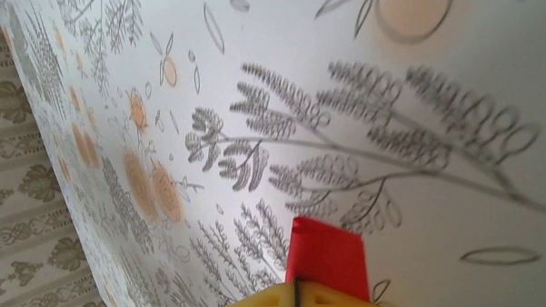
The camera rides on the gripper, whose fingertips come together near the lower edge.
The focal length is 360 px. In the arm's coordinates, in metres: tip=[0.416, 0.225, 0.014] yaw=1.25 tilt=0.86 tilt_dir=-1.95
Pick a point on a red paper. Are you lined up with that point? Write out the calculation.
Red paper: pixel (325, 253)
Spot straight below the gripper: (306, 292)
Gap right in the image ≈ 0.009 m
Gap up in the image ≈ 0.019 m
Image right, in the arm's axes = (cos(yaw), sin(yaw)) = (cos(1.25), sin(1.25)) = (0.315, 0.949)
Image up, in the arm's axes = (-sin(yaw), cos(yaw)) = (-0.949, 0.315)
Move = gap right · image right + gap up · image up = 0.009 · (0.315, 0.949) + 0.019 · (-0.949, 0.315) = (-0.015, 0.015) m
Target = tip + move = (0.416, 0.225) + (-0.015, 0.015) = (0.401, 0.240) m
Length of the move = √((-0.015)² + 0.015²) = 0.021 m
Lined up (within 0.02 m)? 0.021 ≥ 0.02, so no
